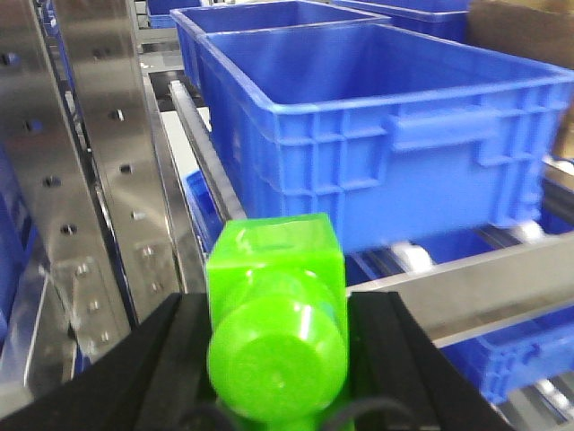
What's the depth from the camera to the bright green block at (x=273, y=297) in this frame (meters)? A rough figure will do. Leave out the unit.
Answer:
0.09
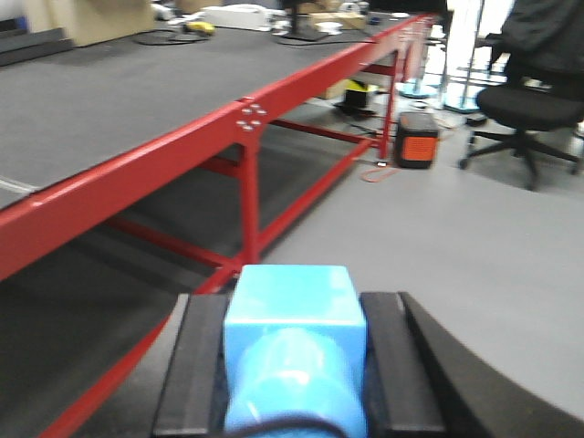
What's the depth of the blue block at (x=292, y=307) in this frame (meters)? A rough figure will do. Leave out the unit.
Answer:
0.10
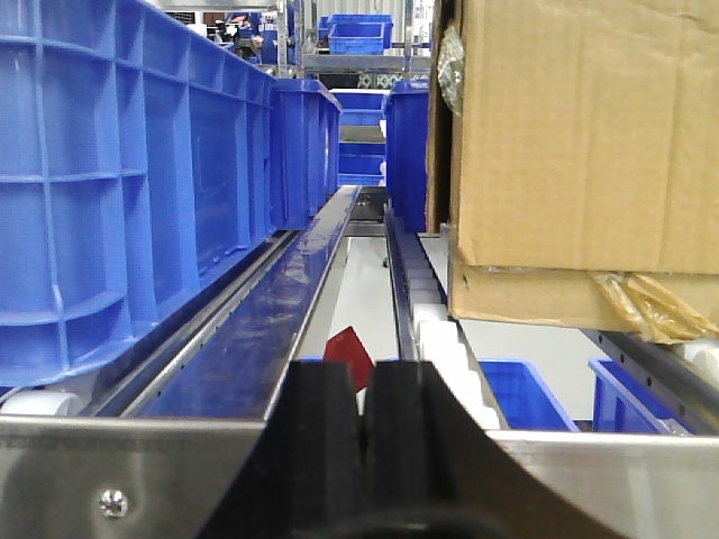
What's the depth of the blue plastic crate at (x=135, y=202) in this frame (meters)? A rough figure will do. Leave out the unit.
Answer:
0.27
